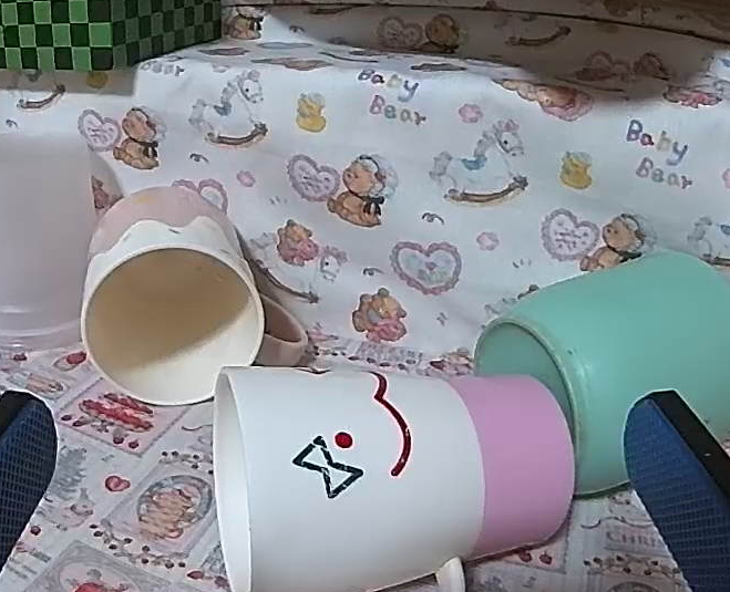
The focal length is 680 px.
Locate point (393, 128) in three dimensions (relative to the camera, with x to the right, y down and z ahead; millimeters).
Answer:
(14, -81, 324)

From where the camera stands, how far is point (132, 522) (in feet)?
0.79

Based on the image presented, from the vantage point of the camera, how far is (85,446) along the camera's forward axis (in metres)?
0.28

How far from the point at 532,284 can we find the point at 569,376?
123 millimetres

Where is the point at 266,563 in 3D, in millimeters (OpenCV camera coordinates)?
(-26, 73, 173)

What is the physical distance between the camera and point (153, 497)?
0.838 ft

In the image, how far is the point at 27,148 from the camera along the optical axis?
0.35 m

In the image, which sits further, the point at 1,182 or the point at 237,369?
the point at 1,182

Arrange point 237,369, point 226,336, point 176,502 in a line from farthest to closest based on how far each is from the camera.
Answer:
point 226,336
point 176,502
point 237,369

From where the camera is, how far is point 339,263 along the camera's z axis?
36.6 cm

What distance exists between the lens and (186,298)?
1.054 ft

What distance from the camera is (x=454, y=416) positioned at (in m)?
0.20

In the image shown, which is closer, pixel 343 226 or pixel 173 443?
pixel 173 443

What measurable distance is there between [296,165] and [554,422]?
0.20 m

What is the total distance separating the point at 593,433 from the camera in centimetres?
22.4

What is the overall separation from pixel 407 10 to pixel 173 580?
1.149ft

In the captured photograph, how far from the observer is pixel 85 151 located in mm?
358

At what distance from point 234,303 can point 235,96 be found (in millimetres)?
108

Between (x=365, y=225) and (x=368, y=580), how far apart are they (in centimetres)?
19.9

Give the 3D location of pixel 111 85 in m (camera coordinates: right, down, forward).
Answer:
(-0.143, -0.116, 0.351)

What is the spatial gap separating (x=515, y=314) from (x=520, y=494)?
2.92 inches

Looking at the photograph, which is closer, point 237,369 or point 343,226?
point 237,369

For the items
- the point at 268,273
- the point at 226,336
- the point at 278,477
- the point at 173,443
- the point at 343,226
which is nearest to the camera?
the point at 278,477
